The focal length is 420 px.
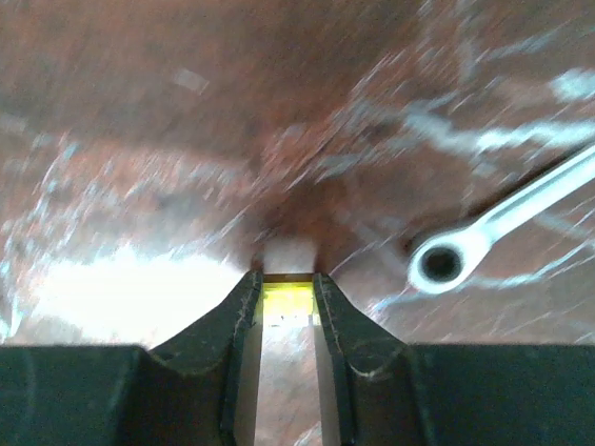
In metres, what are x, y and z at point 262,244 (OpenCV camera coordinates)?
(-0.012, 0.008, 0.144)

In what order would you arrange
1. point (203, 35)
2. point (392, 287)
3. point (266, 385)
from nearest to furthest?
point (203, 35)
point (392, 287)
point (266, 385)

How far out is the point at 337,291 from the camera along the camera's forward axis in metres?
0.12

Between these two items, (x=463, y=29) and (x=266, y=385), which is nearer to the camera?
(x=463, y=29)

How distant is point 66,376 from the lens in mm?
32

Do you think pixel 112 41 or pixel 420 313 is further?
pixel 420 313

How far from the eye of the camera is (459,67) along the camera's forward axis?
12.0 centimetres

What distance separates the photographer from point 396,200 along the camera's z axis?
0.14 m

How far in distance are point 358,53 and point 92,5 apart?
75mm

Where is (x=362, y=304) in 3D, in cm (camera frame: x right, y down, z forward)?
(2.5, 3.1, 15.5)

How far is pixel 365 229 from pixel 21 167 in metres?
0.12

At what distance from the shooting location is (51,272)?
0.485 ft

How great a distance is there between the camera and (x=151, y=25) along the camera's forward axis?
0.12 meters

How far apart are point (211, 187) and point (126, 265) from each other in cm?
4.4

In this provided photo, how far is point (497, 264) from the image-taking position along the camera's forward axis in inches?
5.84

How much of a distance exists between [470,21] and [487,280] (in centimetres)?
8.8

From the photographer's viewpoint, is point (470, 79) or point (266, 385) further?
point (266, 385)

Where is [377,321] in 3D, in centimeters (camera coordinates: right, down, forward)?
(3.1, 3.8, 15.9)

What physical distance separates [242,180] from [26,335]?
0.360 ft

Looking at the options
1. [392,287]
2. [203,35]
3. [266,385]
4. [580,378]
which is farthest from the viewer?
[266,385]

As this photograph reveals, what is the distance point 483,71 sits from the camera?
0.396 feet

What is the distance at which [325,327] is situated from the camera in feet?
0.30

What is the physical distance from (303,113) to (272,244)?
4.6 centimetres
